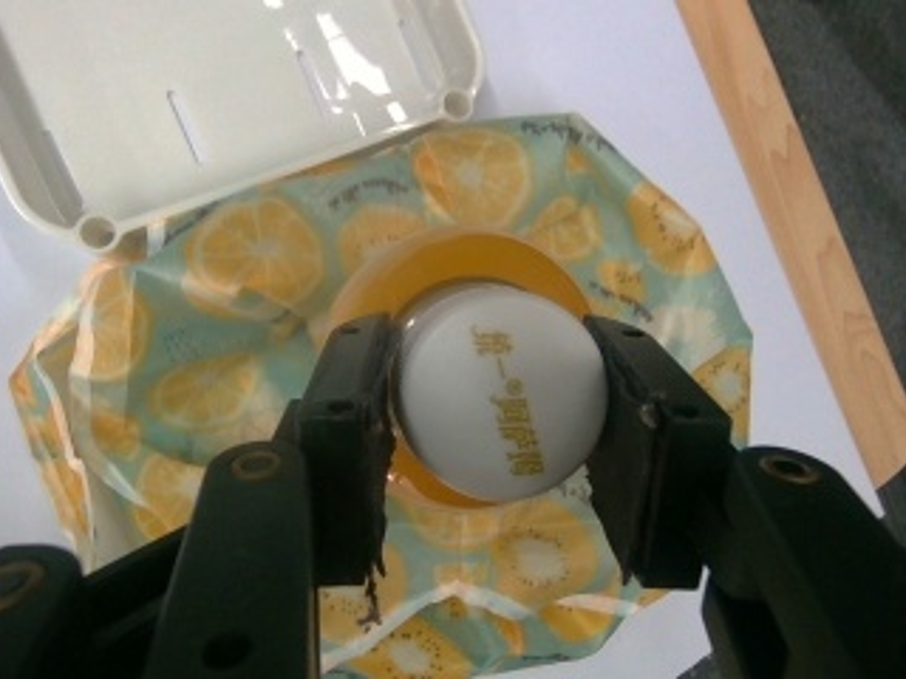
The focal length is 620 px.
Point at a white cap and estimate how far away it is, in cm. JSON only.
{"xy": [502, 386], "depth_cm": 9.1}
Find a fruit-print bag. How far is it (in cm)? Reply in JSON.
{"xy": [159, 374], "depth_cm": 24.5}
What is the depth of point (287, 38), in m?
0.29
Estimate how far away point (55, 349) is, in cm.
22.7
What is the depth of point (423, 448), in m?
0.09
